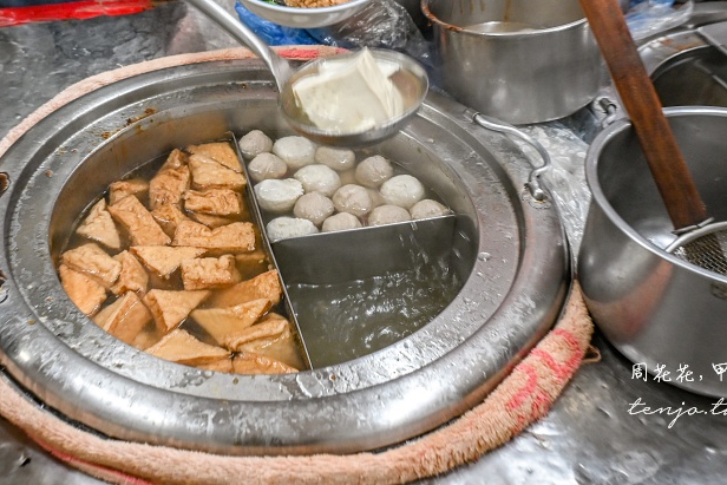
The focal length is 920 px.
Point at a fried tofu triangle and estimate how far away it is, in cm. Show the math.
Location: (216, 236)
Edge pixels: (175, 234), (255, 238)
Apparent size = sqrt((255 - 175)**2 + (238 - 234)**2) = 80 px
Actual size ~ 7.4 cm
Distance from the camera = focal length * actual size / apparent size = 920 * 7.4 / 80 = 85.1 cm
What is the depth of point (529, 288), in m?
0.677
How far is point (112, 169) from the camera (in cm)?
88.6
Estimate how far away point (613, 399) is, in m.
0.632
